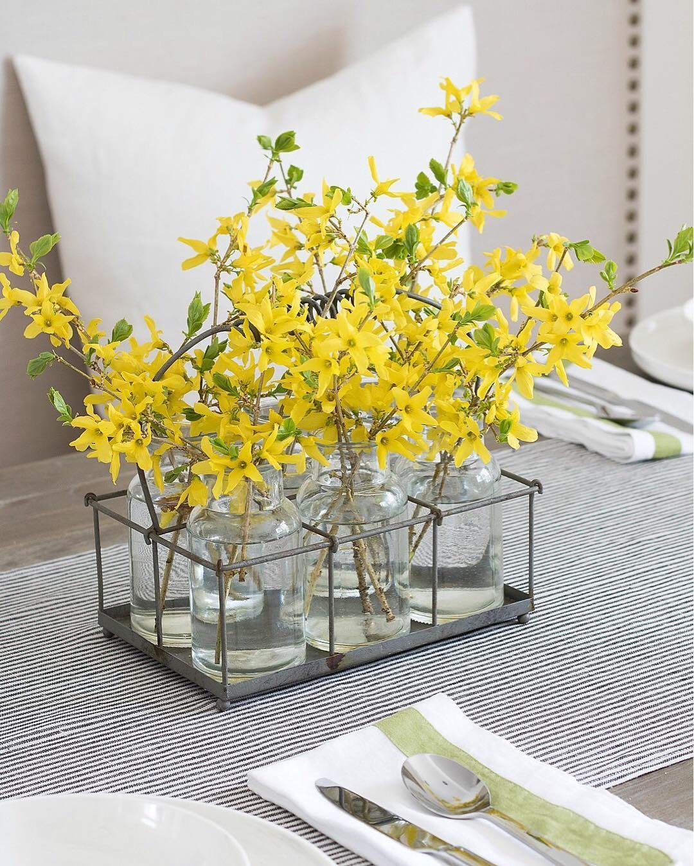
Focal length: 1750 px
**From where this photo was taken, how far away is the clear glass jar at x=252, y=587 in centimetres?**
112

**What's the minimum gripper opening that fits around the clear glass jar at x=252, y=587 in centimetres?**
7

**how wide would u say the metal wire caddy at x=323, y=542 is
[centimetres]**
29

